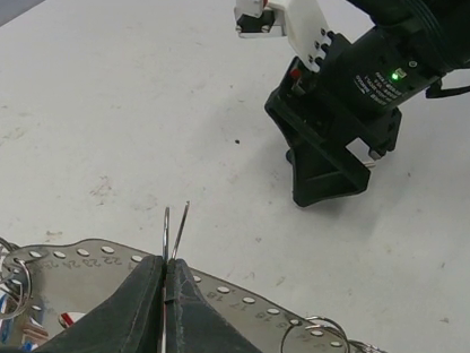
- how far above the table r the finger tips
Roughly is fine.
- 0.22 meters
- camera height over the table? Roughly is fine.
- 0.35 meters
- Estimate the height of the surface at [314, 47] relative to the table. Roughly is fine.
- 0.14 meters
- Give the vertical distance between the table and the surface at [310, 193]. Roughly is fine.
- 0.03 meters
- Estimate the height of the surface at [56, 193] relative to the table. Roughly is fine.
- 0.00 meters
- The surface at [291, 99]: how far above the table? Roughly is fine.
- 0.12 meters
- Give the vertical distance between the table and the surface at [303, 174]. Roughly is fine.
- 0.05 meters
